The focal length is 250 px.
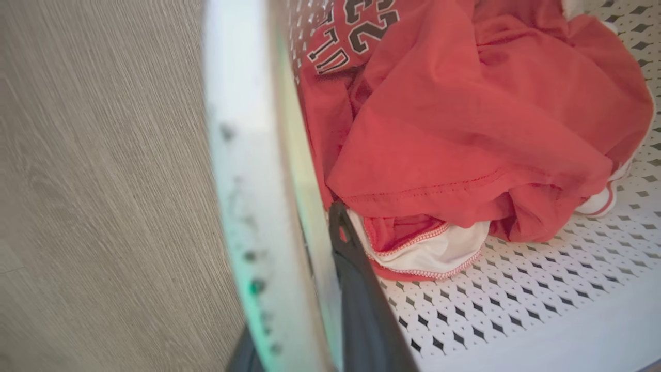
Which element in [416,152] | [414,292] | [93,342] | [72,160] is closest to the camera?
[416,152]

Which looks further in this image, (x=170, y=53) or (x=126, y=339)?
(x=126, y=339)

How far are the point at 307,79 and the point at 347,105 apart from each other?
27 millimetres

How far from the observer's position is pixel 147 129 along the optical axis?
254 mm

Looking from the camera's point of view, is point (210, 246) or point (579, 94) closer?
point (579, 94)

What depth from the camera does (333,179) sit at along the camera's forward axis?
146 millimetres

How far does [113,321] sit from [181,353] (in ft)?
0.321

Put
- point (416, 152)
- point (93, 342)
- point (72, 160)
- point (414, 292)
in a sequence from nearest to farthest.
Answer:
point (416, 152) → point (414, 292) → point (72, 160) → point (93, 342)

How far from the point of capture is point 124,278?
291 millimetres

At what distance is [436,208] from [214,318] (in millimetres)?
328

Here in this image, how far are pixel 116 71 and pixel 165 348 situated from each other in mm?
348

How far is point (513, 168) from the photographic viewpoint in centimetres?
14.3

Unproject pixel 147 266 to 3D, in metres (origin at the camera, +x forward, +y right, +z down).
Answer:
(0.292, -0.215, 0.105)

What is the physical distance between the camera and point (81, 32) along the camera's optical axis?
0.222 metres

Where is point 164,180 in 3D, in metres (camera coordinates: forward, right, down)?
(0.271, -0.178, 0.003)

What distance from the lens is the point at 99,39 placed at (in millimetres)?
226

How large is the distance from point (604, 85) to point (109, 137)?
40.3cm

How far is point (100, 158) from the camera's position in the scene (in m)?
0.251

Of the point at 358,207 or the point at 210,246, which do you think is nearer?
the point at 358,207

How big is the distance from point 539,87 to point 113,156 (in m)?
0.359

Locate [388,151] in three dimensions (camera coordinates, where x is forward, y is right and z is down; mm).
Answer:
(135, 32, -14)

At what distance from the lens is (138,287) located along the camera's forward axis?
298 millimetres

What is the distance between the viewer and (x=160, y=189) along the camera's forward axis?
272 mm
